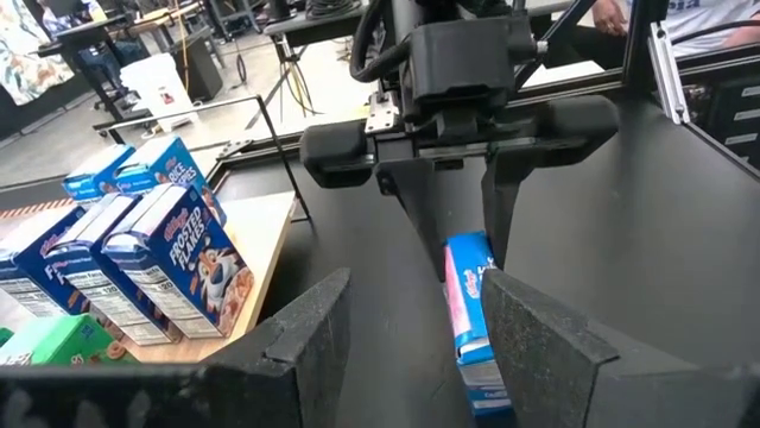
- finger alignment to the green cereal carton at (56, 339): 18.6 centimeters left / 7.6 centimeters down
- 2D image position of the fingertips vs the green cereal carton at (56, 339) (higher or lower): Higher
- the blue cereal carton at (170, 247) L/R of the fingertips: Left
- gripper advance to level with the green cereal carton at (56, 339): 7.3 centimeters
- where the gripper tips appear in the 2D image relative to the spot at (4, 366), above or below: Above
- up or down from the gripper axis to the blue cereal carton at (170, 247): Down
